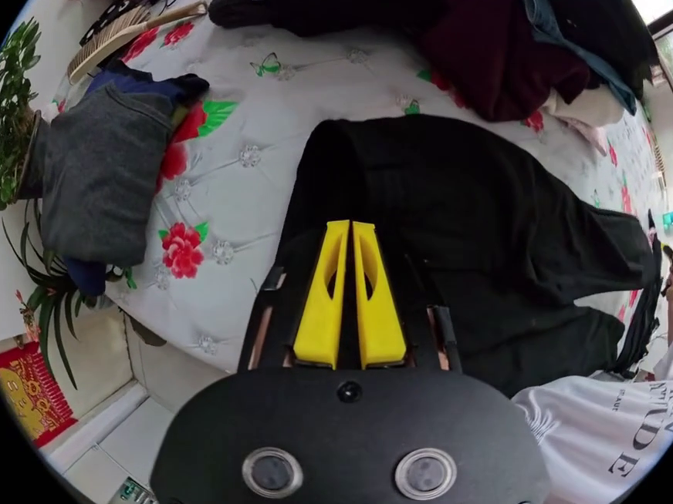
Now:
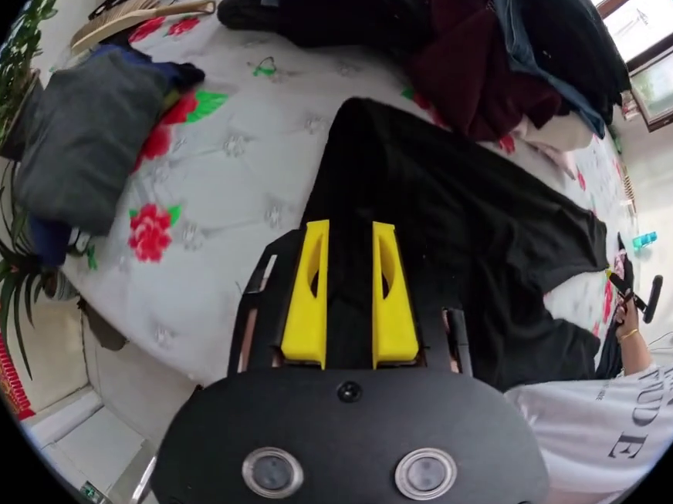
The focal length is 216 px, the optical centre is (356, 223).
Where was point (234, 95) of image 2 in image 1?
[241, 101]
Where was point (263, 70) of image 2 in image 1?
[267, 68]
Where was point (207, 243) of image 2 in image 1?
[236, 256]
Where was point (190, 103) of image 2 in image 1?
[199, 115]
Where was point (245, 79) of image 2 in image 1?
[251, 81]
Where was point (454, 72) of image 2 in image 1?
[474, 47]
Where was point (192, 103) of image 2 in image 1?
[201, 115]
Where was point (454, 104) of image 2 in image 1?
[477, 83]
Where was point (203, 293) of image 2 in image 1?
[239, 301]
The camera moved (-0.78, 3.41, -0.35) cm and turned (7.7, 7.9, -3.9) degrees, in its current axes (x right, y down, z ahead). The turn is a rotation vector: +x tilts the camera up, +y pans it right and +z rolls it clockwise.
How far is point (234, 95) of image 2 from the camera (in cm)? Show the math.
Match in image 1: (241, 101)
Lens distortion: too large to triangulate
Depth by eye ≈ 24.0 cm
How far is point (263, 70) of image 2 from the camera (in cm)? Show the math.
Match in image 1: (267, 68)
Lens distortion: too large to triangulate
Depth by eye ≈ 25.6 cm
